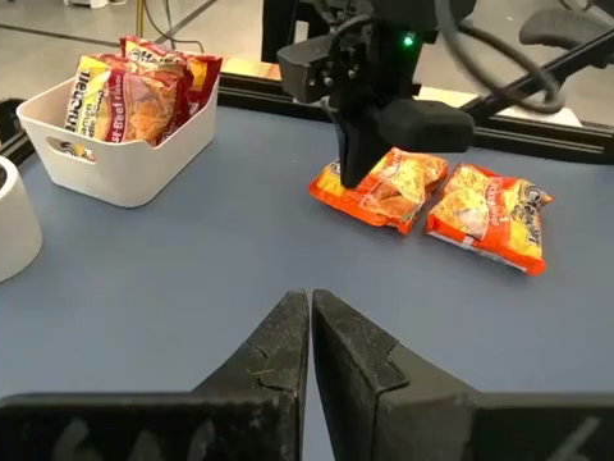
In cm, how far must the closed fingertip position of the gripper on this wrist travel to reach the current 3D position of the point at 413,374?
4.8

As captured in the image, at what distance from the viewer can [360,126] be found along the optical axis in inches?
13.88

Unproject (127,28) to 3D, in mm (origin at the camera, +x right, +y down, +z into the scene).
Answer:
(-1370, -1536, 3043)

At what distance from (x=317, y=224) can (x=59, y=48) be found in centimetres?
304.3

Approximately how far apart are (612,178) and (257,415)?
66.0 centimetres

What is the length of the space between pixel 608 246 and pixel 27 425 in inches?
21.33

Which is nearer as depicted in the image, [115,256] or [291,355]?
[291,355]

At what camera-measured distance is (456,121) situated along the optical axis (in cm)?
29.4

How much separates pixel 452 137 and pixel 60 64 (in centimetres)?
290.4

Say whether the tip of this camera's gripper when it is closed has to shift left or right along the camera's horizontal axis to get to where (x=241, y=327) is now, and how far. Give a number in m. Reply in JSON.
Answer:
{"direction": "left", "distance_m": 0.054}

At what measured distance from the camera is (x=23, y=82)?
7.395 ft

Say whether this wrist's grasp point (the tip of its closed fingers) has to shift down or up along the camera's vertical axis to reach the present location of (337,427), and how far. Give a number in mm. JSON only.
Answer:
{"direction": "down", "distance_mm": 18}

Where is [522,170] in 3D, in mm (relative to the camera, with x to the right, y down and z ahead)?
(272, -75, 549)

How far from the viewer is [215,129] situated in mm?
541

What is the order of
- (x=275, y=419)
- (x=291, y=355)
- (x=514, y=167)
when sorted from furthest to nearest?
1. (x=514, y=167)
2. (x=291, y=355)
3. (x=275, y=419)

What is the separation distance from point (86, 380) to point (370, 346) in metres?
0.275

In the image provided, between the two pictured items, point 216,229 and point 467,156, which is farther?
point 467,156

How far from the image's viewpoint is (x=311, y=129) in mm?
566

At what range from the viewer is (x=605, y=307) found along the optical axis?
1.289 ft

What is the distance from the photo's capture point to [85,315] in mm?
314

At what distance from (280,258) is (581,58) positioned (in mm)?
427

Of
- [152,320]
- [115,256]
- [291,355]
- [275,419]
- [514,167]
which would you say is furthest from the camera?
[514,167]

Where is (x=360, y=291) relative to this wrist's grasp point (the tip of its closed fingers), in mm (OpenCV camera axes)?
(45, 33, 259)

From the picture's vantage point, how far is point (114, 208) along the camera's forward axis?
0.408 m

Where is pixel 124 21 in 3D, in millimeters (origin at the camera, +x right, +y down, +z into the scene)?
(-1437, -1650, 3146)

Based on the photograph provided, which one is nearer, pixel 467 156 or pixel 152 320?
pixel 152 320

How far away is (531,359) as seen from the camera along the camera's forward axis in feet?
1.119
